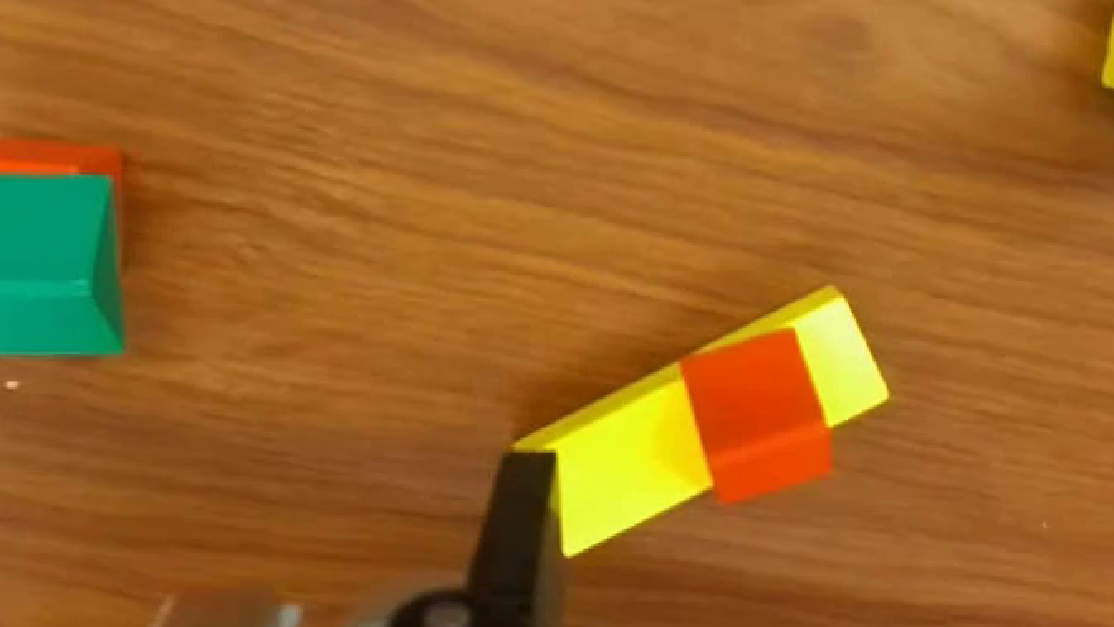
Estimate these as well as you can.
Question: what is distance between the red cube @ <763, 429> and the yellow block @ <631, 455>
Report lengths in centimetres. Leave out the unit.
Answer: 4.2

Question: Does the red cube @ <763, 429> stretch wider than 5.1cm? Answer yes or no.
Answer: No

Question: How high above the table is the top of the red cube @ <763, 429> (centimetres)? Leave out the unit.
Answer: 4.2

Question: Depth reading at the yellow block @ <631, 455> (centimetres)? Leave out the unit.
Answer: 30.2

